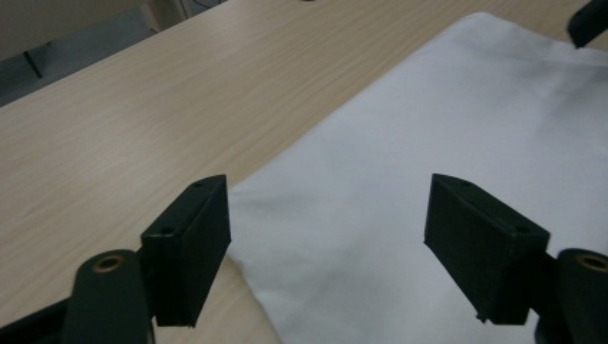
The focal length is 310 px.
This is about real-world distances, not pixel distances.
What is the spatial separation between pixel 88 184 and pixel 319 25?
0.295 metres

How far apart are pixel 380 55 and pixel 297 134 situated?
13.8 centimetres

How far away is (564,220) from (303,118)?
0.202 metres

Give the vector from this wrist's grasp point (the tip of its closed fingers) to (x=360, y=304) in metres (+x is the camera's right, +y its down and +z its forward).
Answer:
(0.023, 0.070, 0.066)

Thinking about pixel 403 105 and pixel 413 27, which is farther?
pixel 413 27

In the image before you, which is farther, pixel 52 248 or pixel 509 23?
pixel 509 23

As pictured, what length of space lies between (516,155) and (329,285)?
0.577 ft

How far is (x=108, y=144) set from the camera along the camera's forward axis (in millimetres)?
275

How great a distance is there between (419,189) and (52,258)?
259 mm

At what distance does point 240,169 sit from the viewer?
24.6 centimetres

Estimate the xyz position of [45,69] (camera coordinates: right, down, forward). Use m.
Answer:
(-1.346, -0.534, 1.611)

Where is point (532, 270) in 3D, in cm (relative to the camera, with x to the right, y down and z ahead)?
(5.5, 2.3, 7.3)

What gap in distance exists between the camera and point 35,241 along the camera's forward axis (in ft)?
0.718

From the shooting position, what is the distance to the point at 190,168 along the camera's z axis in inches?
9.90

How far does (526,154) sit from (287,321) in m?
0.214

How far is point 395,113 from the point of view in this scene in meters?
0.271

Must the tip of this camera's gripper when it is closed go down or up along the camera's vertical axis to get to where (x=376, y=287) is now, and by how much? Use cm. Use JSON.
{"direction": "down", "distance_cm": 6.2}

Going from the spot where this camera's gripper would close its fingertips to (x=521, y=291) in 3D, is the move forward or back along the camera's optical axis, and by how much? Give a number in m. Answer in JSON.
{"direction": "back", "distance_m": 0.038}

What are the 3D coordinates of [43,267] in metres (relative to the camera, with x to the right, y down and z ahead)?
(-0.173, 0.064, 0.206)

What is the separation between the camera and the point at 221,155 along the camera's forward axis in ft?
0.843

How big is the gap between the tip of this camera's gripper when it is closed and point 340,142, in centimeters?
14.7

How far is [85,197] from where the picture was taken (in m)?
0.241

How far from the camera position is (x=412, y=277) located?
0.608ft

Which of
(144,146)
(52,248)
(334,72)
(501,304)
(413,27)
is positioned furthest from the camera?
(413,27)

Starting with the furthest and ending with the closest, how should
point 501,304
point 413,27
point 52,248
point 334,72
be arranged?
point 413,27 → point 334,72 → point 52,248 → point 501,304

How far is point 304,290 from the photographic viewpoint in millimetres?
185

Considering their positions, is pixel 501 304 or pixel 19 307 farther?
pixel 19 307
